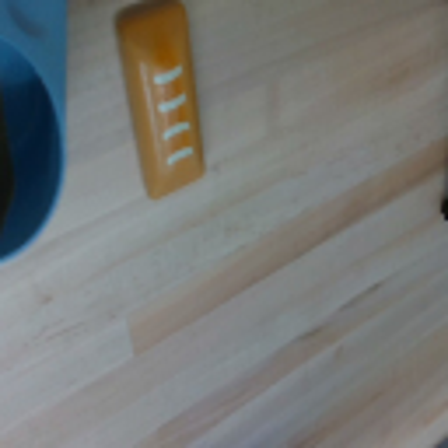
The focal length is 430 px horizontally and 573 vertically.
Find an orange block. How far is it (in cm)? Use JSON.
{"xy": [155, 40], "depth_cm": 30.3}
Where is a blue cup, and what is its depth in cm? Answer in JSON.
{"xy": [29, 89], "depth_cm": 29.6}
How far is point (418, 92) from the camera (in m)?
0.448
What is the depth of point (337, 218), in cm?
44.9
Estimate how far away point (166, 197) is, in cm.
35.9
